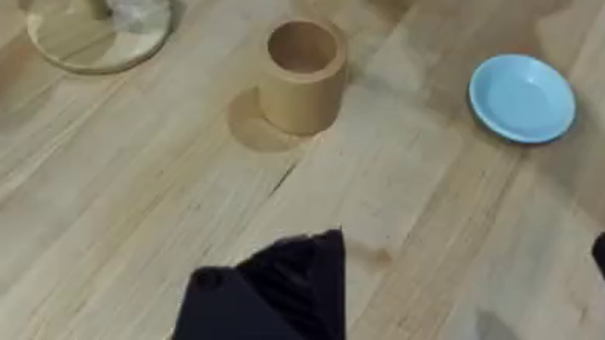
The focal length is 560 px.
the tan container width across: 6 centimetres
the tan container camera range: 39 centimetres
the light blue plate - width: 8 centimetres
